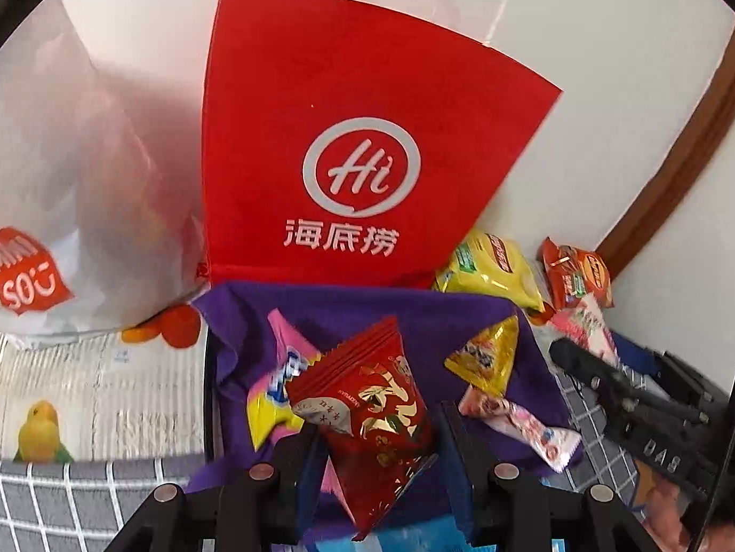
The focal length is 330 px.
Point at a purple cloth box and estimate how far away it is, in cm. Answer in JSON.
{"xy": [437, 322], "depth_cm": 35.0}
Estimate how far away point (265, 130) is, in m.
0.17
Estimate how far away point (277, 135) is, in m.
0.17
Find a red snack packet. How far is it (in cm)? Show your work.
Location: (366, 404)
Edge pixels: (329, 449), (424, 404)
Size in the image = sqrt((424 - 329)**2 + (449 - 404)**2) = 105 px
Physical size ~ 3.5 cm
Depth = focal length * physical size / size in the image = 330 * 3.5 / 105 = 11.0 cm
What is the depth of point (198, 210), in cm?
28.0
